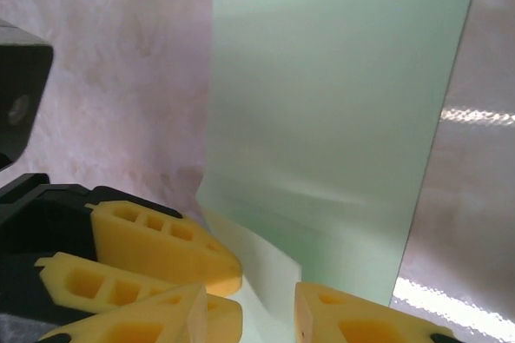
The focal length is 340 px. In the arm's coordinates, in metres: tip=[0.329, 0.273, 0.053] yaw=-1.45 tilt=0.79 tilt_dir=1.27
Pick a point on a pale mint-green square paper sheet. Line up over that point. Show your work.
Pale mint-green square paper sheet: at (334, 48)
Going straight down, the gripper lands at: (327, 253)
Error right in the picture ≈ 0.001 m
Error up in the picture ≈ 0.070 m
Picture right, in the arm's axes = (cos(yaw), sin(yaw)) = (cos(-1.45), sin(-1.45)) = (0.121, -0.993)
Picture up, in the arm's axes = (-sin(yaw), cos(yaw)) = (0.993, 0.121)
Move = error right × picture right + error up × picture up = 0.001 × (0.121, -0.993) + 0.070 × (0.993, 0.121) = (0.070, 0.007) m
Target = tip + move = (0.329, 0.273) + (0.070, 0.007) = (0.399, 0.280) m
Length of the move = √(0.070² + 0.007²) = 0.070 m
Lined up before moving (within 0.02 m)? 0.070 ≥ 0.02, so no
